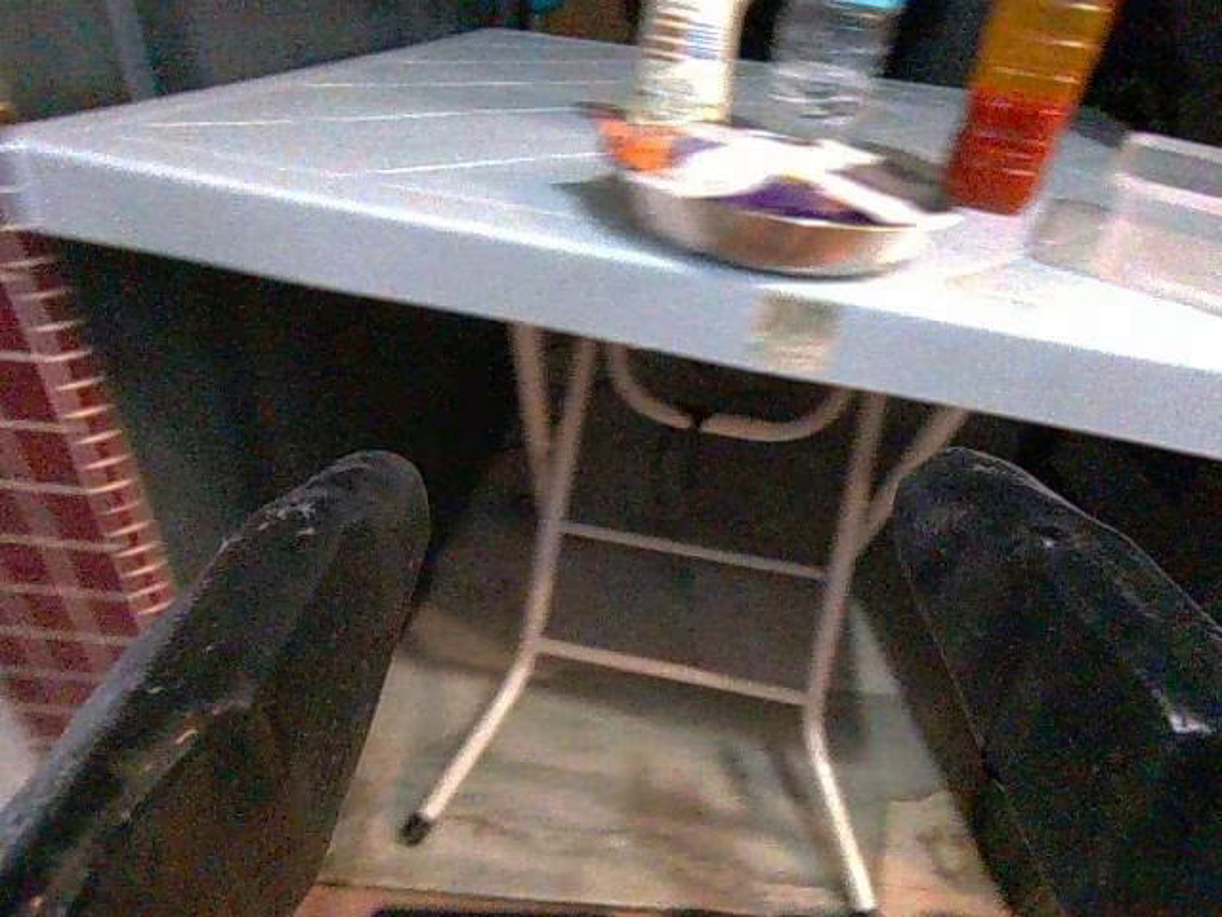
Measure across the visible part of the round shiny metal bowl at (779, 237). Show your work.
Physical size ≈ 12.0 cm
Edge pixels: (630, 209), (908, 261)
Size in pixels = sqrt((908 - 630)^2 + (261 - 209)^2) = 283 px
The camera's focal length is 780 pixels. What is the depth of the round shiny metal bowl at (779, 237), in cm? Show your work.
Depth = focal length * physical size / size in pixels = 780 * 12.0 / 283 = 33.1 cm
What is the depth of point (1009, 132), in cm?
43.0
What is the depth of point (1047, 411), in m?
0.320
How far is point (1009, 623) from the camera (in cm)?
7.6
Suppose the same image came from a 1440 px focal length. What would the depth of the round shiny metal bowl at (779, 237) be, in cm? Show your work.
Depth = focal length * physical size / size in pixels = 1440 * 12.0 / 283 = 61.1 cm
